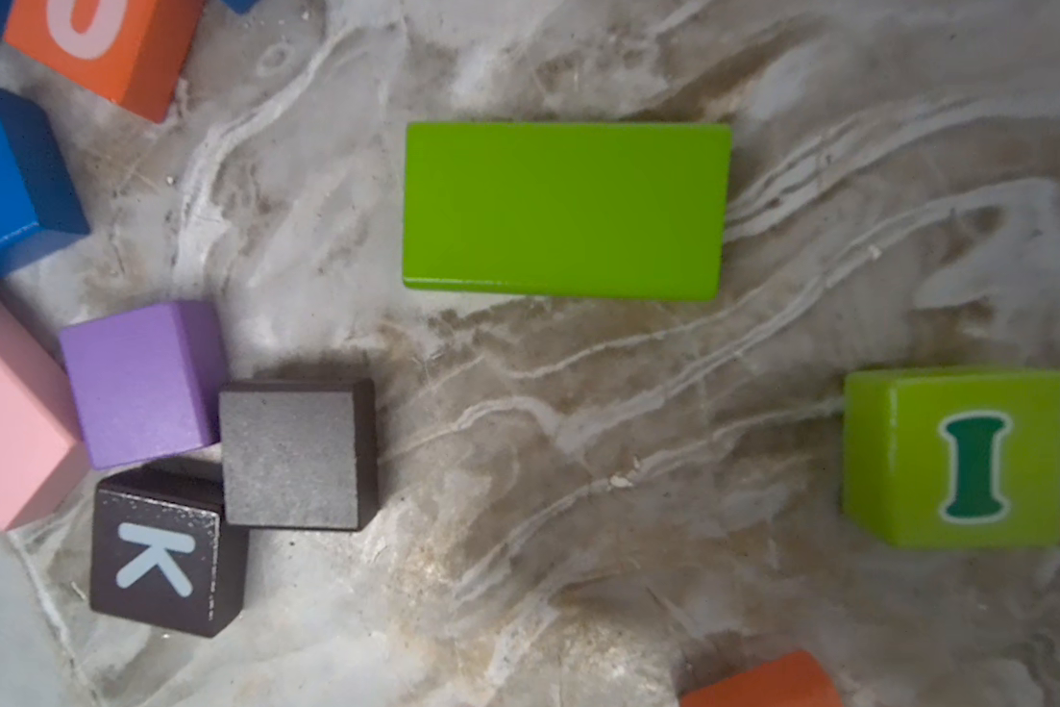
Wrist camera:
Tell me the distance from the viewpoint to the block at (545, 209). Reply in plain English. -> The camera is 11.9 centimetres from the block at (545, 209).
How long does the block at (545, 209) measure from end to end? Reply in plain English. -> I'd guess 5.8 centimetres.
